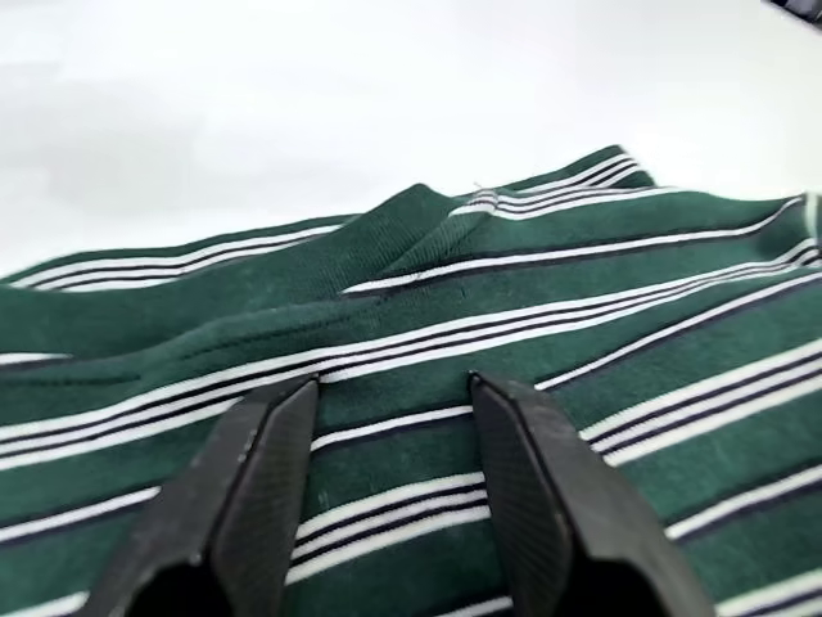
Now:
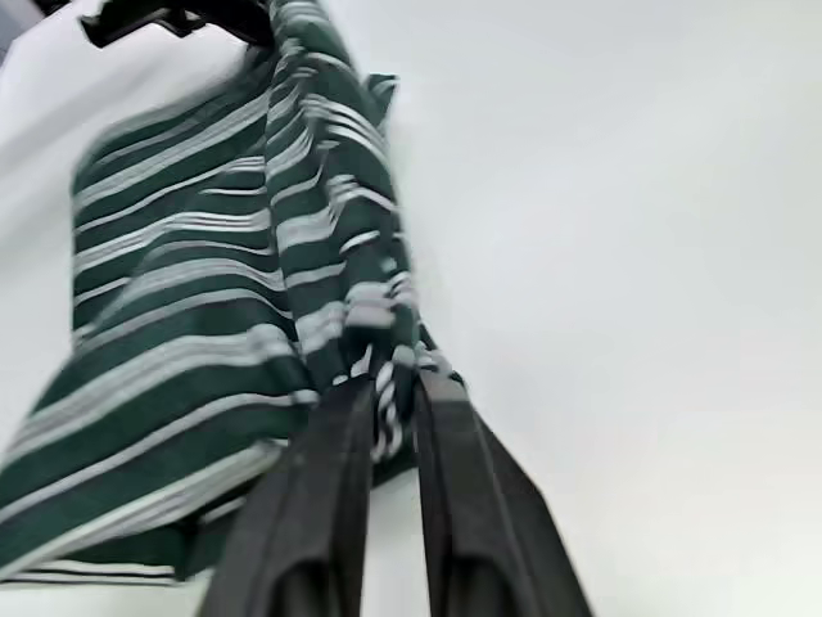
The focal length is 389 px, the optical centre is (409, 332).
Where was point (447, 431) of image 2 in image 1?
on the gripper
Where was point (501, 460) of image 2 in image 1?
on the gripper
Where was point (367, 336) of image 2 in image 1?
moved
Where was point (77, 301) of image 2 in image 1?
out of view
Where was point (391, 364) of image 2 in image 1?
moved
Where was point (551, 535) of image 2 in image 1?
on the gripper
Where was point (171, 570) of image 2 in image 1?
out of view
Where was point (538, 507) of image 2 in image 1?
on the gripper
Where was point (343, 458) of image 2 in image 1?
on the gripper
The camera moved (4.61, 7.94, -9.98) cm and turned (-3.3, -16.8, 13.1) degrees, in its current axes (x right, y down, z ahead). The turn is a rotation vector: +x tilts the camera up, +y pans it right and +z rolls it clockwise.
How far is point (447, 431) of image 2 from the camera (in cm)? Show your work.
Match in image 1: it moves with the camera, so can't triangulate
Estimated depth ≈ 6.9 cm
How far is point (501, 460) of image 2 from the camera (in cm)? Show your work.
Match in image 1: it moves with the camera, so can't triangulate
Estimated depth ≈ 6.6 cm
